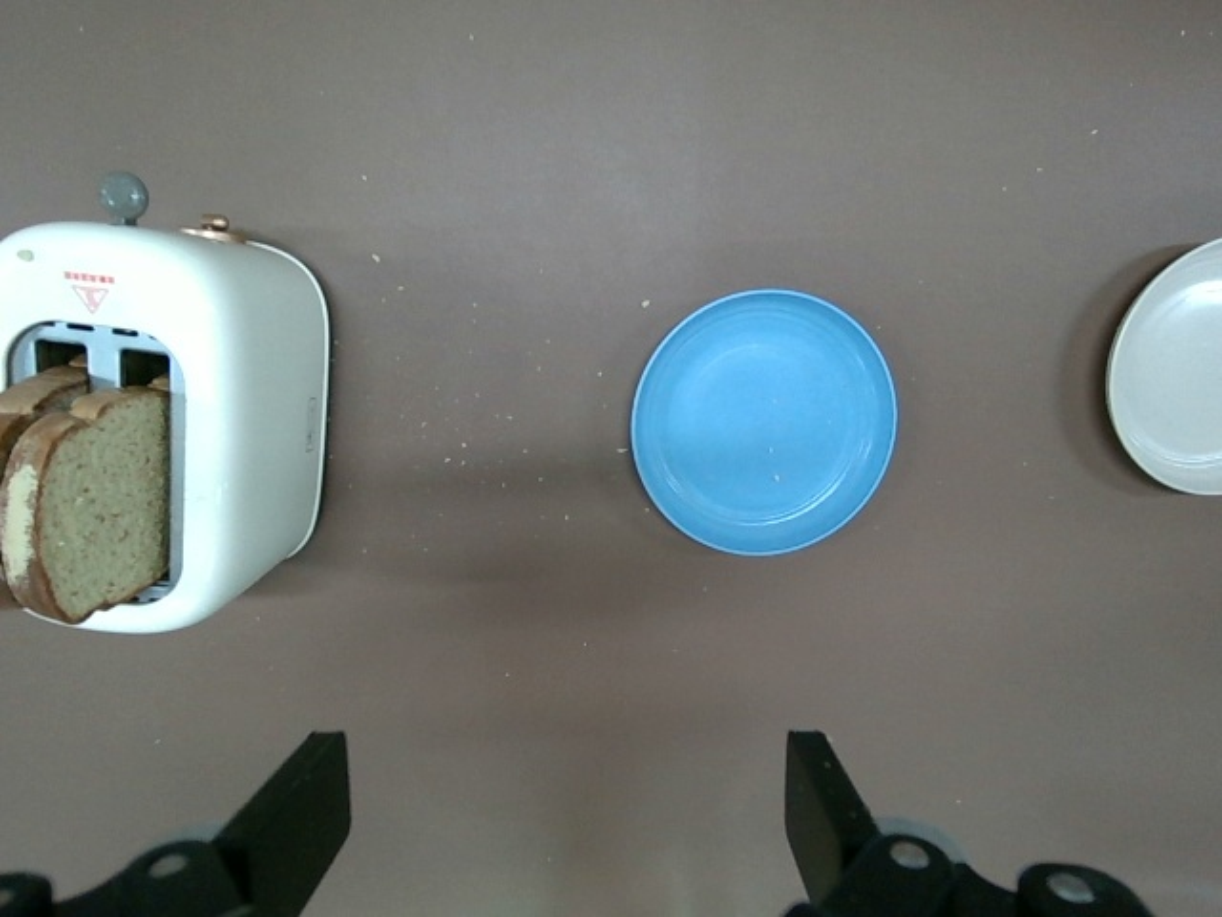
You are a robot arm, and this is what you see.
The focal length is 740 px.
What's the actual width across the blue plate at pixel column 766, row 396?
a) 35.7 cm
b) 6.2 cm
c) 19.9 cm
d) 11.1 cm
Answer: c) 19.9 cm
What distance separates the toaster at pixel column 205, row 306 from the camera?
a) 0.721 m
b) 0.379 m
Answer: b) 0.379 m
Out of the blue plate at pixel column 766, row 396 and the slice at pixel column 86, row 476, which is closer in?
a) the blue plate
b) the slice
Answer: b) the slice
